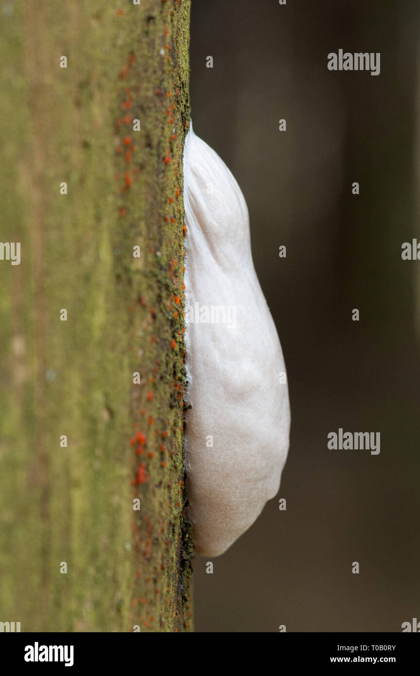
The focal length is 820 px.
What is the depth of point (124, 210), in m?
0.100
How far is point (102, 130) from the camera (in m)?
0.095
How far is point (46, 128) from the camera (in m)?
0.089
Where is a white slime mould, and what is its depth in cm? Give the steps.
Location: (227, 361)
Edges: (190, 128), (237, 537)
Size in the image = sqrt((237 - 190)^2 + (537 - 128)^2) = 412 px
True size: about 6.7 cm
Distance from the camera = focal length * true size / size in the image = 820 * 6.7 / 412 = 13.3 cm
